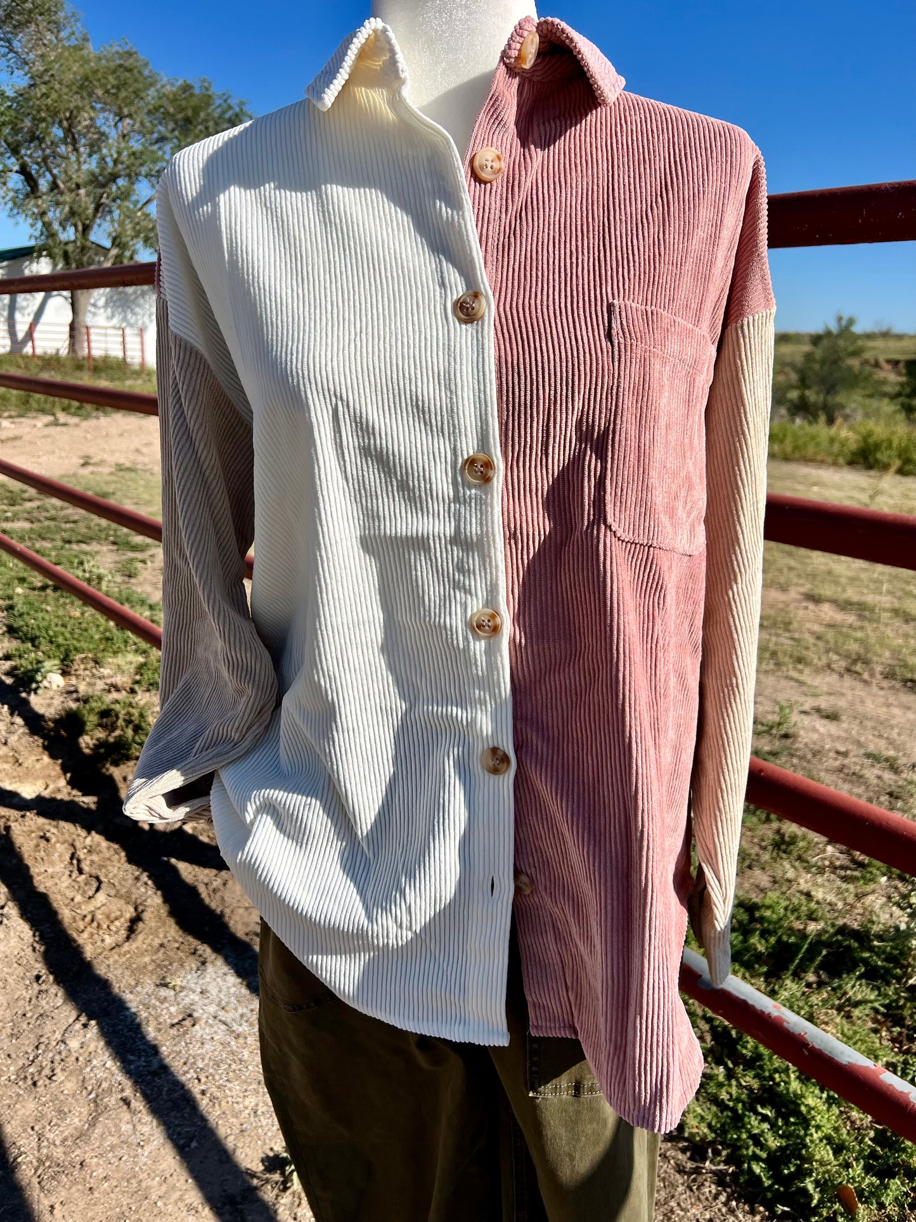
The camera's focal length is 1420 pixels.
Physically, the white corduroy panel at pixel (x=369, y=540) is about 66.8 centimetres in length.
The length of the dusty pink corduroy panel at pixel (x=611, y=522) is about 71.5 centimetres.
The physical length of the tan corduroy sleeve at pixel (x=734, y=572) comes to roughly 58.9 centimetres.
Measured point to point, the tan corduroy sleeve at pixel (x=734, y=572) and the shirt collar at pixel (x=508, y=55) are 38.4 centimetres apart.
